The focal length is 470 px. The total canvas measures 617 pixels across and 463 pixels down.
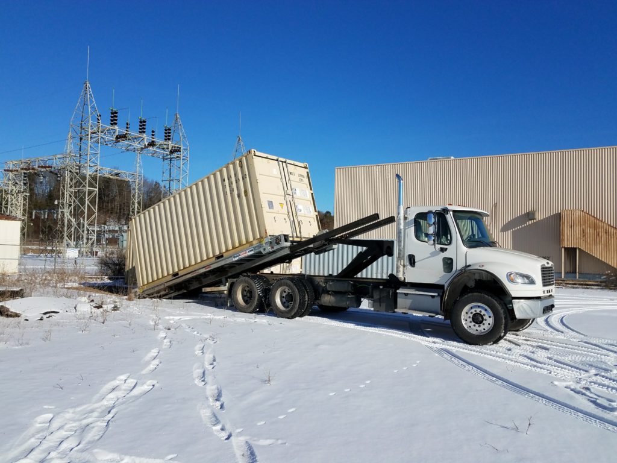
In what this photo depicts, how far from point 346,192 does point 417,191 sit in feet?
16.2

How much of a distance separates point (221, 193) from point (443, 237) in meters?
5.79

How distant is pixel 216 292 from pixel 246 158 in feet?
23.4

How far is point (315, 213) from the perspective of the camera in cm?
1261

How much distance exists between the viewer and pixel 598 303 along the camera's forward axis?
1523cm

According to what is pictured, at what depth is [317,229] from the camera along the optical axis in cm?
1268

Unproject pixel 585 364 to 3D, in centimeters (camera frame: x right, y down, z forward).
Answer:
(393, 188, 672)

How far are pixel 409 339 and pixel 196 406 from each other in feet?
15.3

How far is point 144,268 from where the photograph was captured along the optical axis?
46.5 feet

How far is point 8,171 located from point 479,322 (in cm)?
4906

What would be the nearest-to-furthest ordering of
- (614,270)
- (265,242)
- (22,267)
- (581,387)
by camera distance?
(581,387) < (265,242) < (614,270) < (22,267)

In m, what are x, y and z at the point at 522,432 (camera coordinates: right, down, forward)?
(1.84, 1.73, 4.09)

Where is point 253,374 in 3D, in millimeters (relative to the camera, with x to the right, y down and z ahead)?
(-668, 1754, 5809)

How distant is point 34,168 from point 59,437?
156 feet

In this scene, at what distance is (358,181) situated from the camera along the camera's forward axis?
31.7 metres

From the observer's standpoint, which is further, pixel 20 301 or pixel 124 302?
pixel 124 302

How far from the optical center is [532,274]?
7.89 meters

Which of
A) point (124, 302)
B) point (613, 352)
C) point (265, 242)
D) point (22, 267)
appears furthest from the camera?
point (22, 267)

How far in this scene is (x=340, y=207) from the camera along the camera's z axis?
3228cm

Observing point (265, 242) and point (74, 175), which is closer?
point (265, 242)

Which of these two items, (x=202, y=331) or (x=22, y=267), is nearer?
(x=202, y=331)

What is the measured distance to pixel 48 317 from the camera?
9.96 meters

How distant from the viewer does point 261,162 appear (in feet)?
37.2
